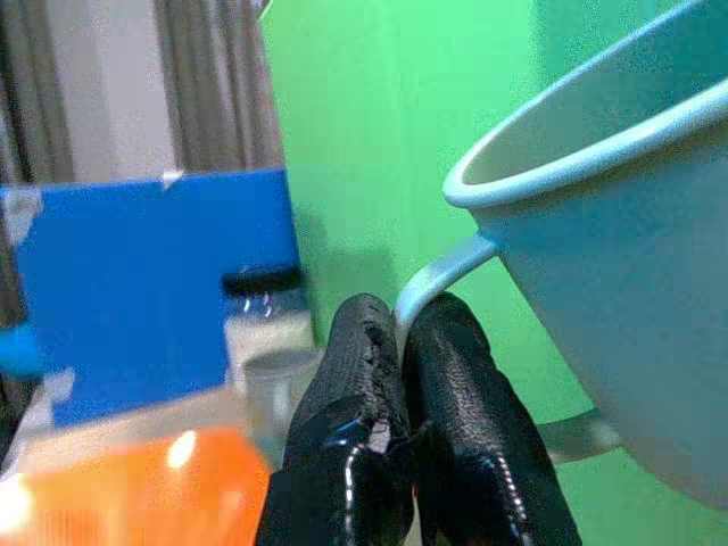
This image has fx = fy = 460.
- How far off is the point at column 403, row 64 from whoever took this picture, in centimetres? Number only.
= 33.2
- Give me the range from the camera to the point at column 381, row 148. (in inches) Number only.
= 14.9
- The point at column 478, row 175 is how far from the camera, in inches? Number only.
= 4.5
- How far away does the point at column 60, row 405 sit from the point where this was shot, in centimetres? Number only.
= 55.6
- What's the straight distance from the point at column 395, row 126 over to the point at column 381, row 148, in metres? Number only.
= 0.027
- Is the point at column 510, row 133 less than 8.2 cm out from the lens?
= no
